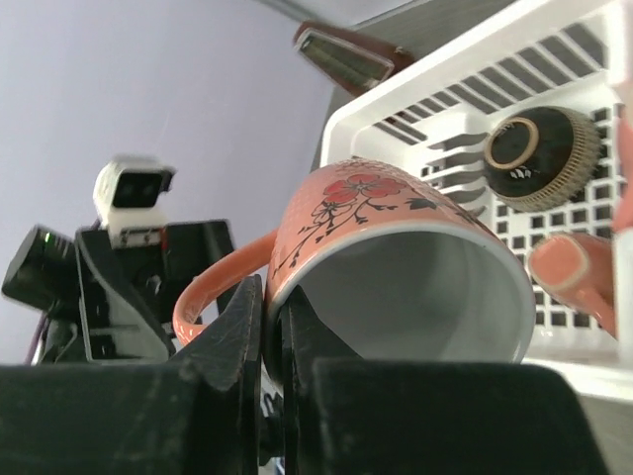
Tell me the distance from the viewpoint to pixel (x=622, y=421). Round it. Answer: 38 cm.
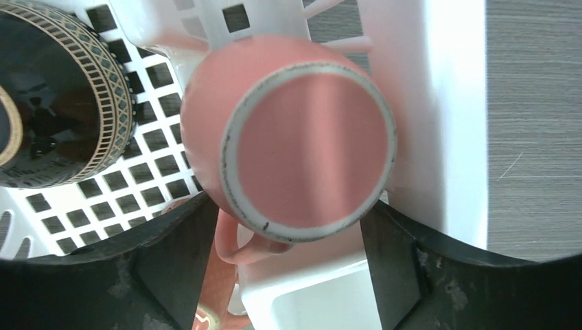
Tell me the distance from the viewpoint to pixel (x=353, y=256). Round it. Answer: 15 cm.
